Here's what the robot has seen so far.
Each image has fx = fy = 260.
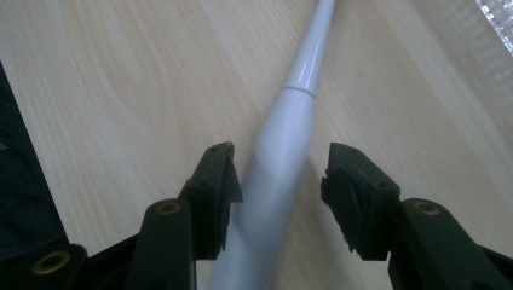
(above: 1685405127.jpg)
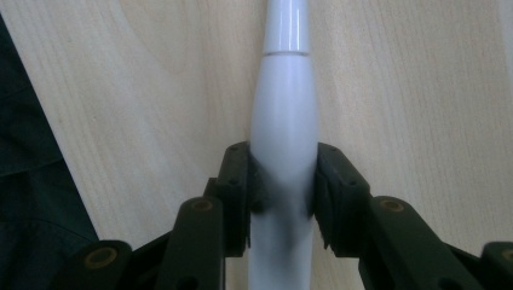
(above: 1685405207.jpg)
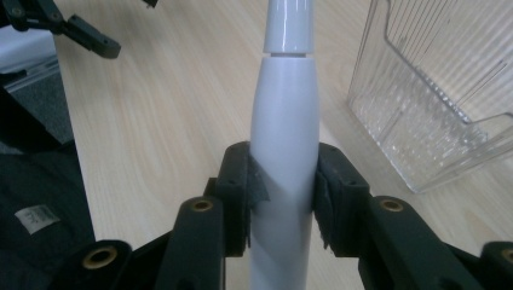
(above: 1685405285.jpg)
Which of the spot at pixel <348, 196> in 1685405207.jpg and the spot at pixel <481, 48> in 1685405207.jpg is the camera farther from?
the spot at pixel <481, 48> in 1685405207.jpg
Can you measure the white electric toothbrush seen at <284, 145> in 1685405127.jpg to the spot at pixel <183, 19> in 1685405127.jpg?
90 mm
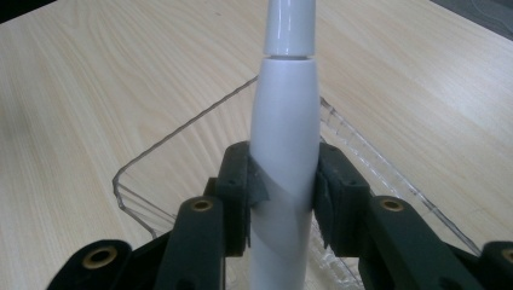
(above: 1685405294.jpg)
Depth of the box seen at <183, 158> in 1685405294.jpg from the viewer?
230 mm
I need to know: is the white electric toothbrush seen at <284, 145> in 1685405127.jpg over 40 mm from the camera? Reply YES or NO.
YES
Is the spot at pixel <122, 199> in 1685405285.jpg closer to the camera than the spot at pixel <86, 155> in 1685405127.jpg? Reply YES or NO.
NO
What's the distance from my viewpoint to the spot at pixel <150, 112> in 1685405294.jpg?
258 mm
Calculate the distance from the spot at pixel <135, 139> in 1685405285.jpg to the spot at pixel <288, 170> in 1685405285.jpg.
198 mm
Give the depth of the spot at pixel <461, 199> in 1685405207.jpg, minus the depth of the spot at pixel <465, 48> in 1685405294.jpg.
-148 mm
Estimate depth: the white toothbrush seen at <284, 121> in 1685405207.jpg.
81 mm
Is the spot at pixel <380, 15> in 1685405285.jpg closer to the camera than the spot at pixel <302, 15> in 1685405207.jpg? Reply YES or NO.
NO
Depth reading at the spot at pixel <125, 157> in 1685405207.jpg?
119 mm
